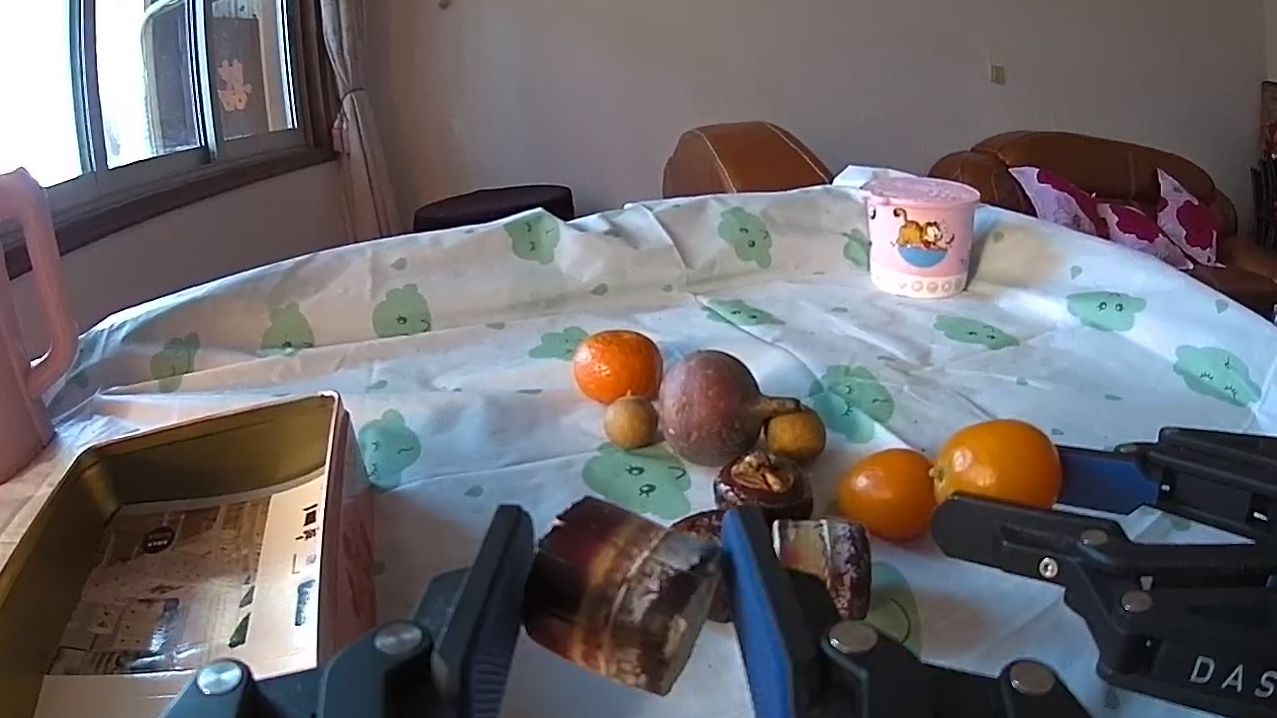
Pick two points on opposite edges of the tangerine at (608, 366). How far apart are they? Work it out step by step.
Real size ≈ 4.6 cm
Edge pixels: (572, 371), (661, 361)
Size in pixels = √((661 − 572)² + (371 − 361)²) = 90 px
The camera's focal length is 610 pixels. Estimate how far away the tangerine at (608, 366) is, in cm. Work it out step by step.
Distance = focal length × real size ÷ size in pixels = 610 × 4.6 ÷ 90 = 31.2 cm
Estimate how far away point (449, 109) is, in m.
2.366
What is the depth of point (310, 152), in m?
1.921
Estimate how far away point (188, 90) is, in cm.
136.3
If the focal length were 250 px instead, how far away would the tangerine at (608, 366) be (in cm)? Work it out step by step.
Distance = focal length × real size ÷ size in pixels = 250 × 4.6 ÷ 90 = 12.8 cm
